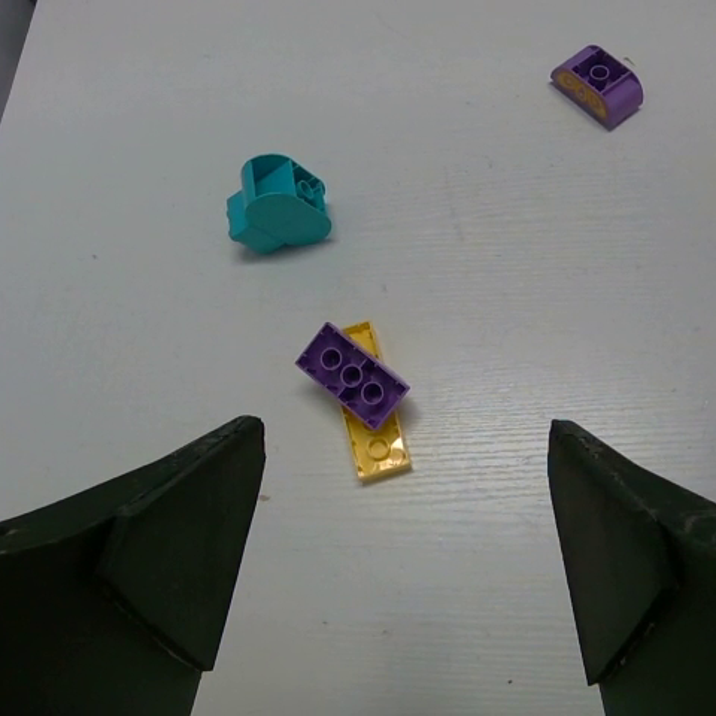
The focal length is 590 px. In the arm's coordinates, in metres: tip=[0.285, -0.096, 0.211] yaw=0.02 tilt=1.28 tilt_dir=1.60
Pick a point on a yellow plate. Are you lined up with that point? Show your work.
Yellow plate: pixel (381, 443)
Going straight down, the gripper lands at: (434, 529)
Gap right in the picture ≈ -0.031 m
Gap up in the picture ≈ 0.048 m
Picture right, in the arm's axes = (cos(yaw), sin(yaw)) = (cos(0.02), sin(0.02)) = (1.000, 0.020)
Picture up, in the arm's axes = (-sin(yaw), cos(yaw)) = (-0.020, 1.000)
Move = gap right × picture right + gap up × picture up = -0.031 × (1.000, 0.020) + 0.048 × (-0.020, 1.000) = (-0.032, 0.047) m
Target = tip + move = (0.285, -0.096) + (-0.032, 0.047) = (0.253, -0.049) m
Length of the move = √((-0.032)² + 0.047²) = 0.057 m
Lined up (within 0.02 m)? 0.057 ≥ 0.02, so no
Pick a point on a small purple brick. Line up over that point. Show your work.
Small purple brick: pixel (351, 373)
Going straight down, the gripper lands at: (434, 529)
Gap right in the picture ≈ -0.047 m
Gap up in the picture ≈ 0.085 m
Picture right, in the arm's axes = (cos(yaw), sin(yaw)) = (cos(0.02), sin(0.02)) = (1.000, 0.020)
Picture up, in the arm's axes = (-sin(yaw), cos(yaw)) = (-0.020, 1.000)
Move = gap right × picture right + gap up × picture up = -0.047 × (1.000, 0.020) + 0.085 × (-0.020, 1.000) = (-0.049, 0.084) m
Target = tip + move = (0.285, -0.096) + (-0.049, 0.084) = (0.236, -0.012) m
Length of the move = √((-0.049)² + 0.084²) = 0.097 m
Lined up to begin with (within 0.02 m)? 0.097 ≥ 0.02, so no
